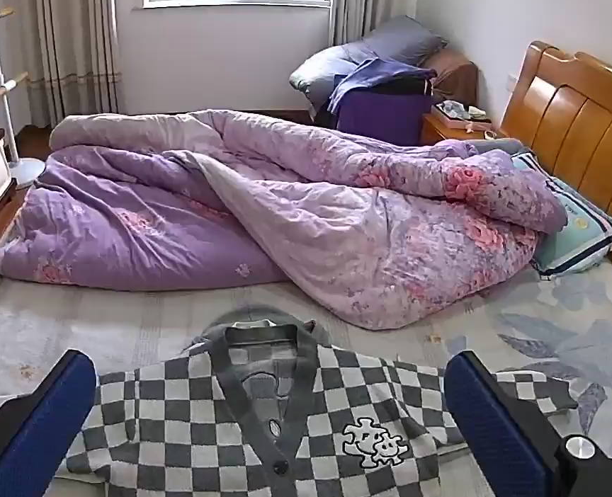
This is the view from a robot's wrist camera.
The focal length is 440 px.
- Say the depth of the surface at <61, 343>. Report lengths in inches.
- 34.1in
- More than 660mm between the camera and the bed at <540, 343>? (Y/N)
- Y
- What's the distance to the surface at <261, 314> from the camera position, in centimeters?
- 102.4cm
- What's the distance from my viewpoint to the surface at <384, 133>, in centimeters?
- 239.5cm
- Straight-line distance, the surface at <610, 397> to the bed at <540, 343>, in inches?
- 10.2in
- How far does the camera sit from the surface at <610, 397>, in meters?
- 0.859m
